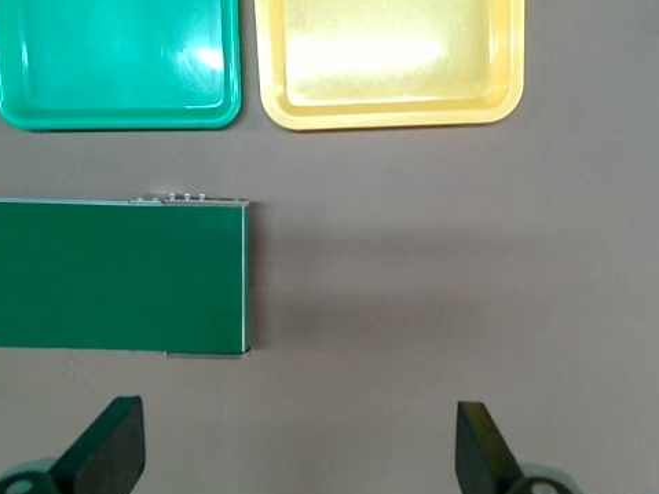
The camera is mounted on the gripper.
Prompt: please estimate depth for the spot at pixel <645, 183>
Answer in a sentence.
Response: Along the camera's viewing axis, the spot at pixel <645, 183> is 56.2 cm out.

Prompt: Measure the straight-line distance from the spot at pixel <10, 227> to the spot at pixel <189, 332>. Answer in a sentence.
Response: Between the spot at pixel <10, 227> and the spot at pixel <189, 332>, the distance is 20.0 cm.

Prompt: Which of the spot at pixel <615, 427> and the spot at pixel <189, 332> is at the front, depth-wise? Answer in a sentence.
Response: Looking at the spot at pixel <615, 427> and the spot at pixel <189, 332>, the camera sits closer to the spot at pixel <189, 332>.

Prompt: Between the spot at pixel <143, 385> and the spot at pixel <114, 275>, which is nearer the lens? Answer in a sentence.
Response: Of the spot at pixel <143, 385> and the spot at pixel <114, 275>, the one nearer the lens is the spot at pixel <114, 275>.

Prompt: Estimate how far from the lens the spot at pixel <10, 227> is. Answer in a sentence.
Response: Seen from the camera, the spot at pixel <10, 227> lies at a depth of 52.0 cm.

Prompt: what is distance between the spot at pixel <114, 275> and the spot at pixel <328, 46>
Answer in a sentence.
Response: The Euclidean distance from the spot at pixel <114, 275> to the spot at pixel <328, 46> measures 31.7 cm.

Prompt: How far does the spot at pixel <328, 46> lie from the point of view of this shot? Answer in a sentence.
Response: The camera is separated from the spot at pixel <328, 46> by 54.4 cm.

